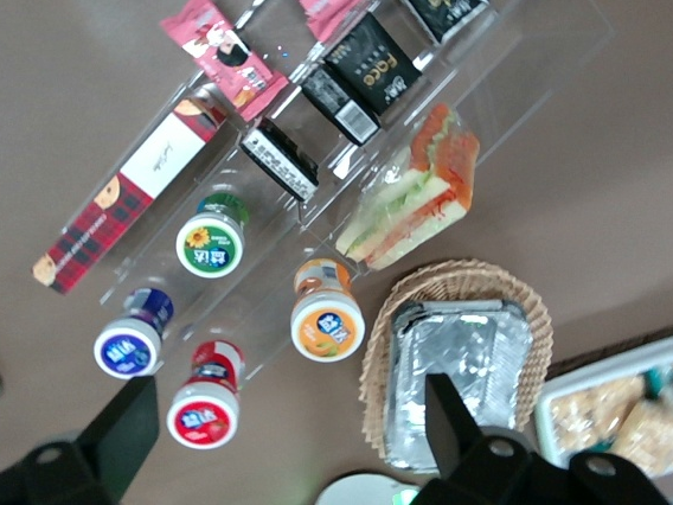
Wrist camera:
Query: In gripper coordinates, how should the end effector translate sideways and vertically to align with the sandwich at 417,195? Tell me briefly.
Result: You'd move 2.7 inches right and 2.0 inches up.
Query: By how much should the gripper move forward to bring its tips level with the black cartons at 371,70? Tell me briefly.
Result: The black cartons at 371,70 are 10.0 inches ahead.
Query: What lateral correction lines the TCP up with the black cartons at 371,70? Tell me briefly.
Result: Looks like 1.9 inches right.
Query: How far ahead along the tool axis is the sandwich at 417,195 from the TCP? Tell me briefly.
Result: The sandwich at 417,195: 5.8 inches.
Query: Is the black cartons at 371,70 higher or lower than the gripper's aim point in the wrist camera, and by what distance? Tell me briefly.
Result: It's 5.9 inches up.
